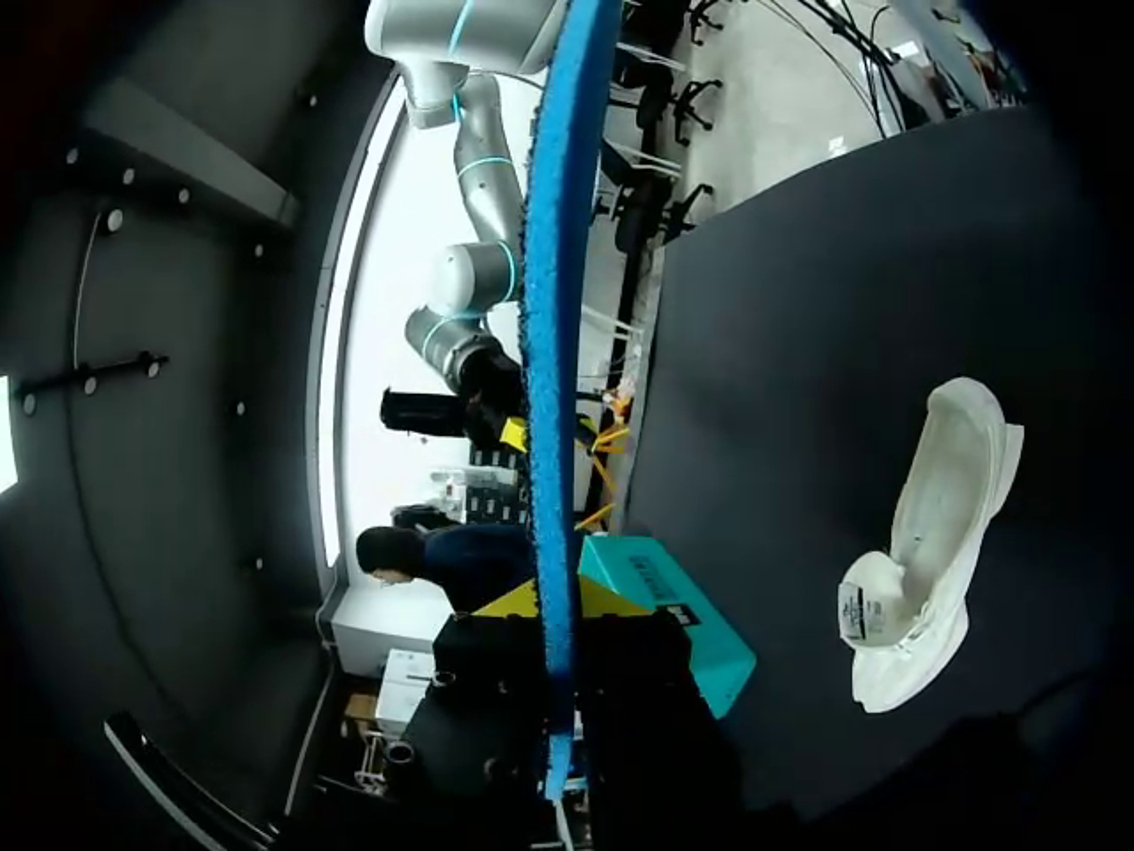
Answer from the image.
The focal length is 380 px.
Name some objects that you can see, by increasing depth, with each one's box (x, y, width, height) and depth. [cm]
- teal box: [579, 535, 176, 183], 62.7 cm
- black office chair: [594, 142, 120, 113], 192.8 cm
- white cardboard box: [376, 681, 51, 55], 224.6 cm
- white cardboard box: [383, 649, 53, 37], 268.7 cm

